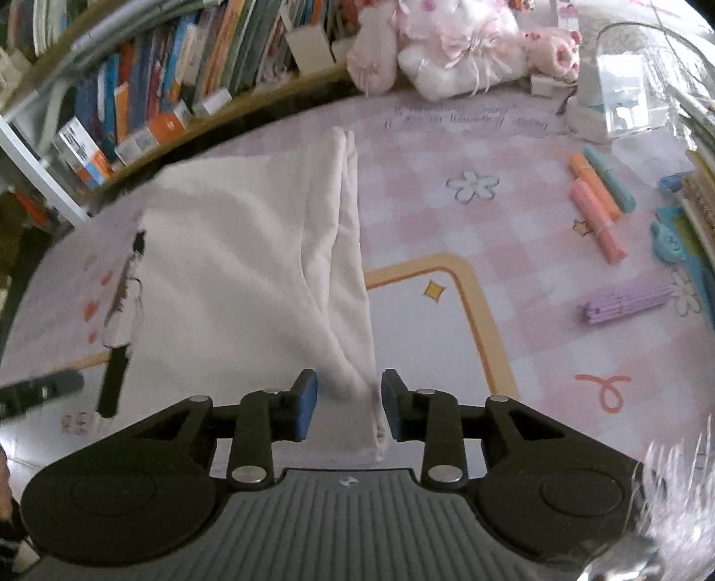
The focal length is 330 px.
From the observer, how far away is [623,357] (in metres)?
0.142

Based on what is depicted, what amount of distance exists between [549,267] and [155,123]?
0.563 m

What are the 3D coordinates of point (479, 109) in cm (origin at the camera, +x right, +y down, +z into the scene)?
(14.7, -20.6, 30.4)

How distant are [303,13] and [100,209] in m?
0.546

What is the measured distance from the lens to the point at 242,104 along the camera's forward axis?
41.8 cm

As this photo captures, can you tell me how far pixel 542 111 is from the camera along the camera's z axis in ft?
0.905

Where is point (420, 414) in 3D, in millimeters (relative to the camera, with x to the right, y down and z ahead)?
(21, 32, 87)

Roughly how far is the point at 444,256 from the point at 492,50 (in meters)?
0.268

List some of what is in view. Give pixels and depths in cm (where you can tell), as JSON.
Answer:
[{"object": "garment", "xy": [241, 268]}, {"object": "bookshelf", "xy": [148, 103], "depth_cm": 42.9}, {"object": "clear plastic box", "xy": [621, 94]}]

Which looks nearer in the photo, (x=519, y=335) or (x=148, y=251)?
(x=519, y=335)

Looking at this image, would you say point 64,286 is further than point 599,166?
Yes

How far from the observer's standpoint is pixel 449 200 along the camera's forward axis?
244mm

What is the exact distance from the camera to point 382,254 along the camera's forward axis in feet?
0.768

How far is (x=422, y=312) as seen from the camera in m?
0.201

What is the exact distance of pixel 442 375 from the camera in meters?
0.177

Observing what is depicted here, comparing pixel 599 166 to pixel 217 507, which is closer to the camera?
pixel 217 507

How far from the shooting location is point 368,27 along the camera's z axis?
30.8 centimetres

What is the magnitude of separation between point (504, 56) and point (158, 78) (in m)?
0.509
